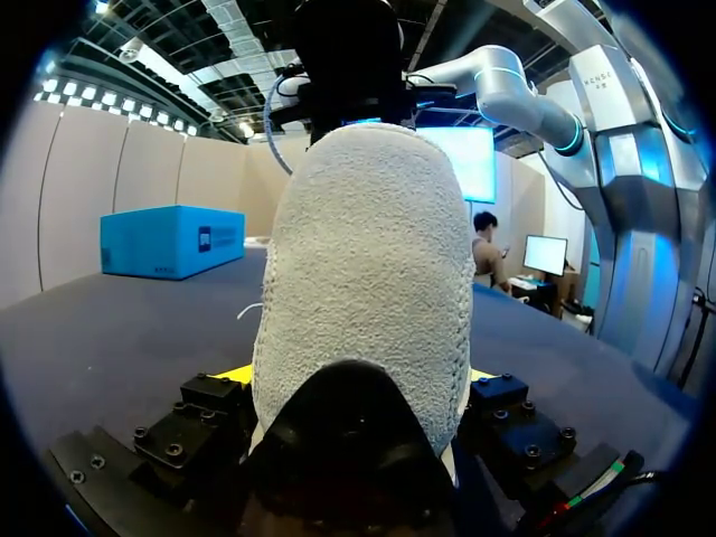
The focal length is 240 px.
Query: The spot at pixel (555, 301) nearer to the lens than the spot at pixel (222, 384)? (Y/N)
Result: N
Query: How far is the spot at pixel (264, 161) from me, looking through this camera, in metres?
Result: 2.36 metres
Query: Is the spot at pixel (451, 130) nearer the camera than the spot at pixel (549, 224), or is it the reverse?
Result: the spot at pixel (451, 130)
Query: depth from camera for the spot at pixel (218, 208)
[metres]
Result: 2.29 metres
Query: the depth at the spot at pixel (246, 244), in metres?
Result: 1.73 metres
